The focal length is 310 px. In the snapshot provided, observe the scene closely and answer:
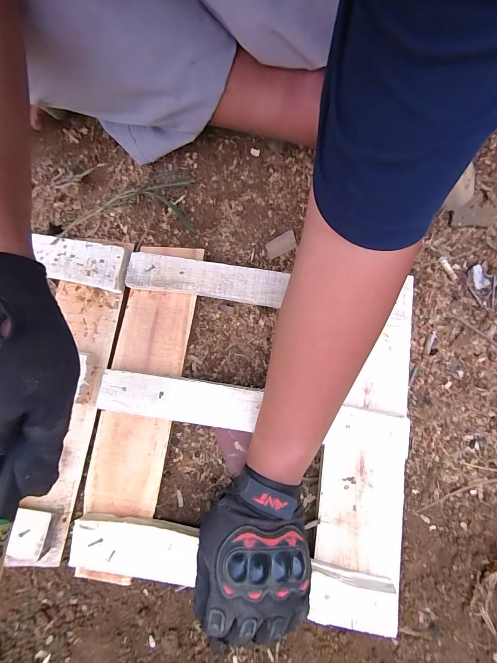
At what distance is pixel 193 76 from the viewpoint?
31.2 centimetres

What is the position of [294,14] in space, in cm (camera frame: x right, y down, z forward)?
(3.9, -26.5, 26.1)

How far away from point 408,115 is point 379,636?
1.549 ft

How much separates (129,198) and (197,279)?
159 mm

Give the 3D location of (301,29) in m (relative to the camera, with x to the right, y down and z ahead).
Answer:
(0.046, -0.259, 0.267)

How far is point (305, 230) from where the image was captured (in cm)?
26.9

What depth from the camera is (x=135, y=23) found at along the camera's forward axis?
27.5 centimetres

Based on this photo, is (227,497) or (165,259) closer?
(227,497)

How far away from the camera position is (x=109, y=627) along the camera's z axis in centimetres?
33.7

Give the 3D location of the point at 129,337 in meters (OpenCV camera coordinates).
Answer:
(-0.152, 0.008, 0.398)

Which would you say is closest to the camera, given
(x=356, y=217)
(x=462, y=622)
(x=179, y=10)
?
(x=356, y=217)

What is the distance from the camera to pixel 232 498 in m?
0.312

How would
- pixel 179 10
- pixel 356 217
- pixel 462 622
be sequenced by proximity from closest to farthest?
pixel 356 217, pixel 179 10, pixel 462 622

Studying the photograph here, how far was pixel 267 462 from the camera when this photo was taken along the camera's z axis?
29.9 cm

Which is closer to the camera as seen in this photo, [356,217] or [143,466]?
[356,217]

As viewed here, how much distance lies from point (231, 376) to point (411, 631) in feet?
1.101

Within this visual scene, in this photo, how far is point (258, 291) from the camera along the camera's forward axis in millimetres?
378

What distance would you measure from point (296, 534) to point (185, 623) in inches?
6.42

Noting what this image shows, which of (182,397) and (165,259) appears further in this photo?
(165,259)

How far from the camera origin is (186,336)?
1.289 ft

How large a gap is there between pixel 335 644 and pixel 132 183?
598 millimetres

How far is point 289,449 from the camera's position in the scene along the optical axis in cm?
29.1

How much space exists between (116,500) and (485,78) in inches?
18.59
